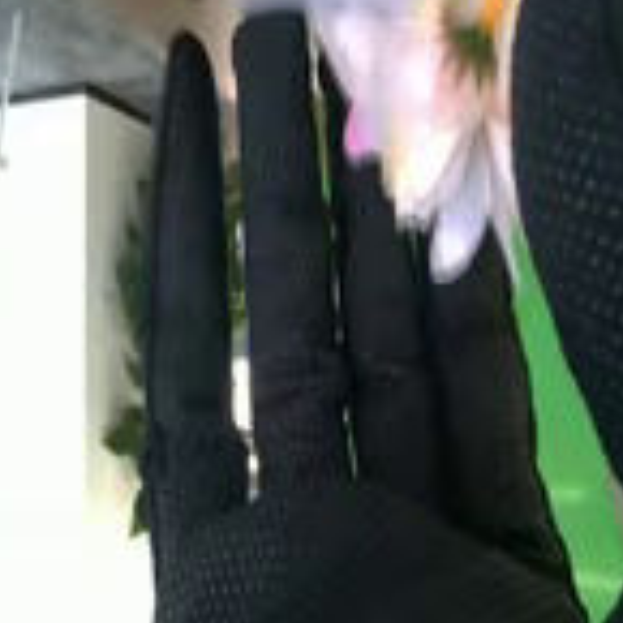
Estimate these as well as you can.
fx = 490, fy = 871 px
- how much farther is the surface at (23, 440) compared to the surface at (277, 23)
[meters]
= 3.12
- how much farther is the surface at (40, 290) compared to the surface at (375, 15)
[meters]
= 3.11
- In this photo, does the surface at (122, 474) lie less than 1.9 meters from the point the shot was taken from?
= no
- How far is the surface at (122, 474) away from the surface at (19, 234)? [meters]
= 1.08
- Let me know the depth of the surface at (92, 453). [meters]
= 3.16
